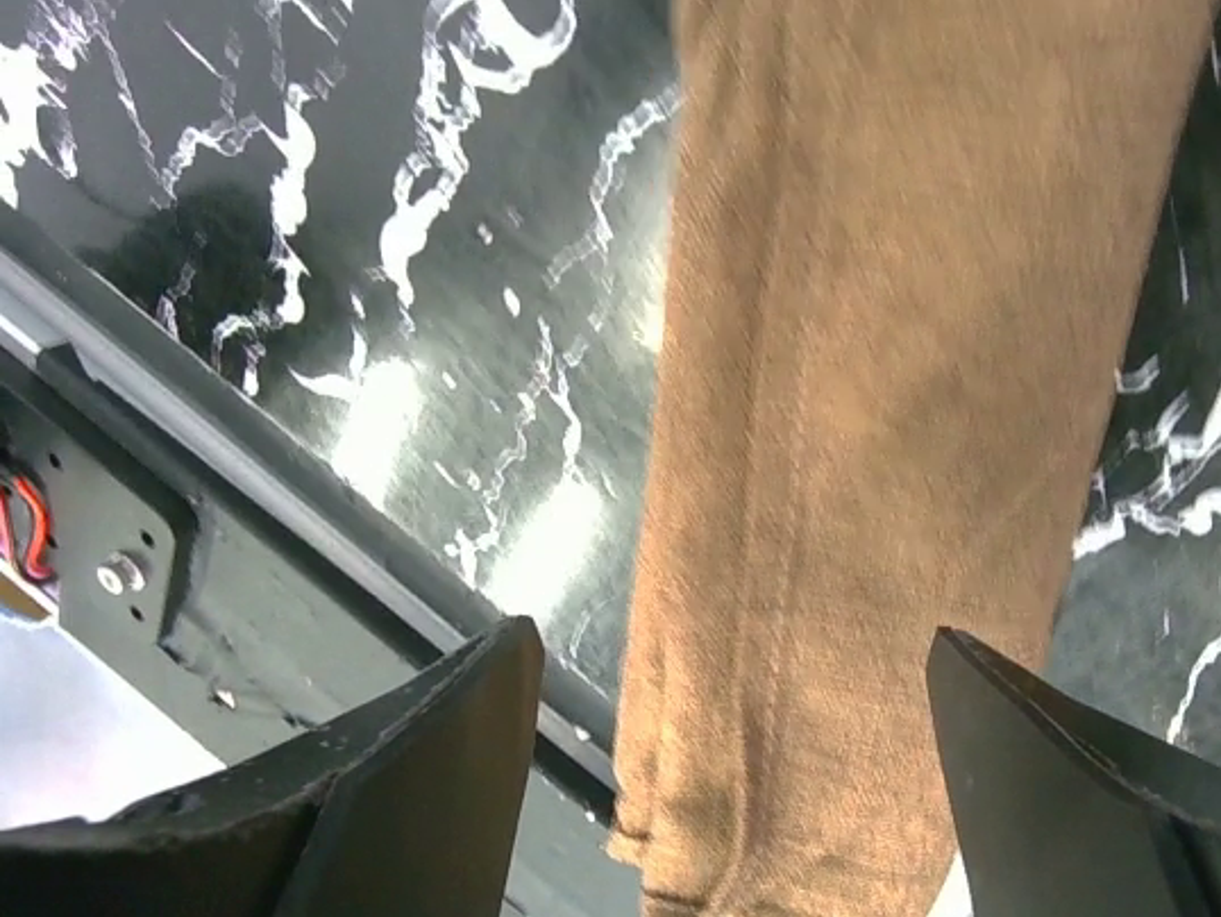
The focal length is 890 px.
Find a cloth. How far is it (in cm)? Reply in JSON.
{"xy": [924, 160], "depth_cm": 13.1}
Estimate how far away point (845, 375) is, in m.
0.151
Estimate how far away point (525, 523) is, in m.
0.227
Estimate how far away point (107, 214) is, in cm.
23.8
